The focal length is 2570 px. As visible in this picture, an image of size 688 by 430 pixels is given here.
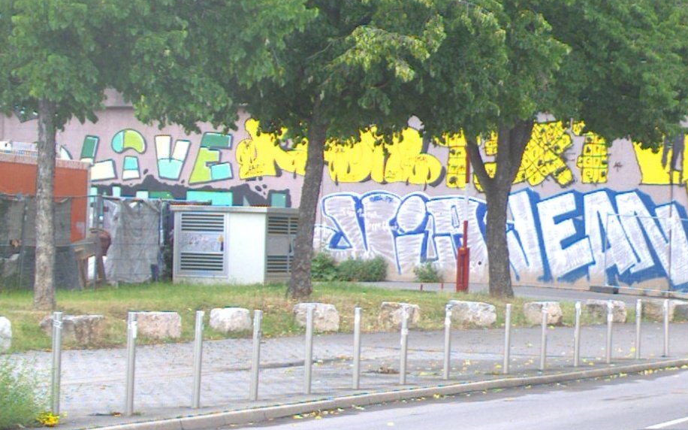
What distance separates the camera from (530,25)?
43690mm

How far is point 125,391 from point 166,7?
9512 millimetres

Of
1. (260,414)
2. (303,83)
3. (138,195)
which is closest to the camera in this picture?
(260,414)

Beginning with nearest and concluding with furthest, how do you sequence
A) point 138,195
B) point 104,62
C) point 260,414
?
1. point 260,414
2. point 104,62
3. point 138,195

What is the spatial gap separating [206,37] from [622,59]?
636 inches

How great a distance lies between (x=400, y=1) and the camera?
1633 inches

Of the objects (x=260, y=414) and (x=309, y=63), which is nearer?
(x=260, y=414)

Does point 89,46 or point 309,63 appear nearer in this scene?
point 89,46

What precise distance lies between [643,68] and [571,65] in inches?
183

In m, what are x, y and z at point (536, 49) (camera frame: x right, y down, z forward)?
(3.31, -2.84, 44.32)

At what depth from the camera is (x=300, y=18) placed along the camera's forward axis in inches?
1396

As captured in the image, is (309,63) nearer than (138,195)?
Yes

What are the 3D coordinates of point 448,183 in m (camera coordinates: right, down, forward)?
(2.77, -0.84, 68.04)

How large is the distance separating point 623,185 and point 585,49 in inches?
853

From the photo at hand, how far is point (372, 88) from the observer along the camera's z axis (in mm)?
42746

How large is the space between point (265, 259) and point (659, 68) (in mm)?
9463

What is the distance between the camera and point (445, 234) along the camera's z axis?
68148 mm

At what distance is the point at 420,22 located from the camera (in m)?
41.8

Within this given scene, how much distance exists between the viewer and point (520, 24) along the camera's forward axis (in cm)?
4366

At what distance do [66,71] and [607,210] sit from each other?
107ft

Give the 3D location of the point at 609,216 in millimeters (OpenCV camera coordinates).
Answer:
(6792, 21, 65647)

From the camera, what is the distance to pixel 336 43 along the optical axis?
43352mm

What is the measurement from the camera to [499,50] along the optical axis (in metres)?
41.9
